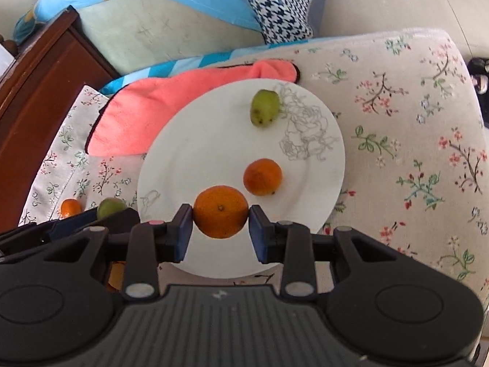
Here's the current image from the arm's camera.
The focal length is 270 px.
(1) Scanning the photo from its right edge to its left, does the centre come after or before the pink cloth located at (136,113)?
Solution: before
(2) Does moving the pink cloth located at (136,113) to the image centre require decreasing its x-coordinate?
Solution: no
